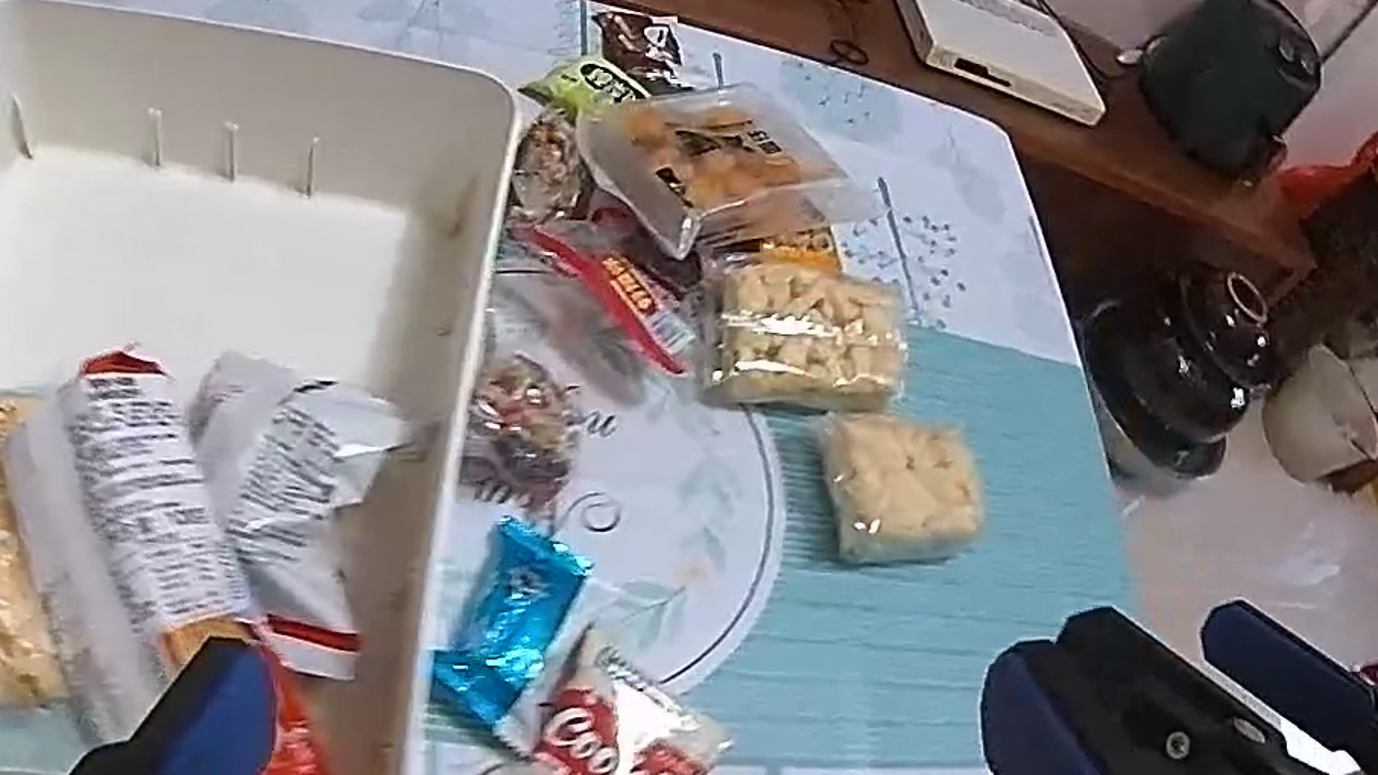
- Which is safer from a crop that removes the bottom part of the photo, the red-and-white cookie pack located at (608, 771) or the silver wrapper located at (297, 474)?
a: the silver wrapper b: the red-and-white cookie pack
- a
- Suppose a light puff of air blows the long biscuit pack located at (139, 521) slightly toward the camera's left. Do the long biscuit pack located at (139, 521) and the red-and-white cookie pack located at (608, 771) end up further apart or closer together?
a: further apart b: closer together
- a
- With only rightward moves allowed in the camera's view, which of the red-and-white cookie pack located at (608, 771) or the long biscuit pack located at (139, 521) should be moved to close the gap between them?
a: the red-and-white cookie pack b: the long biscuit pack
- b
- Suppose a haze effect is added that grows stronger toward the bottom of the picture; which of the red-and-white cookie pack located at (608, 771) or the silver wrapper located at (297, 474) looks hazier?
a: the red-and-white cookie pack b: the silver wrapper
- a
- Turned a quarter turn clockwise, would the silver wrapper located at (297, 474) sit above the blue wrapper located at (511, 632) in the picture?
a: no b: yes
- b
